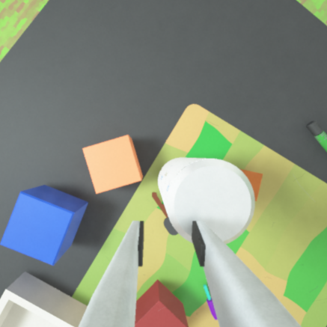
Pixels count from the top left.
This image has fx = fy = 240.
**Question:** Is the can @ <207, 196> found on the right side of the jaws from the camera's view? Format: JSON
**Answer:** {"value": true}

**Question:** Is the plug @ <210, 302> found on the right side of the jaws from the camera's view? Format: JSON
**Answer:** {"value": true}

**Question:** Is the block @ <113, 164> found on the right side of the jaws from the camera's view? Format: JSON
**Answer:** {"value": false}

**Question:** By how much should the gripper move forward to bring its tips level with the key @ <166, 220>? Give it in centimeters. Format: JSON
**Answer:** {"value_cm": 12.6}

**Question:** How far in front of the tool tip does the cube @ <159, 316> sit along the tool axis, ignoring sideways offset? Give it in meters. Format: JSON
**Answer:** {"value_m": 0.071}

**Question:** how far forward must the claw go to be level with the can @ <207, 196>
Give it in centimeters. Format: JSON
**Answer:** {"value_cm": 0.8}

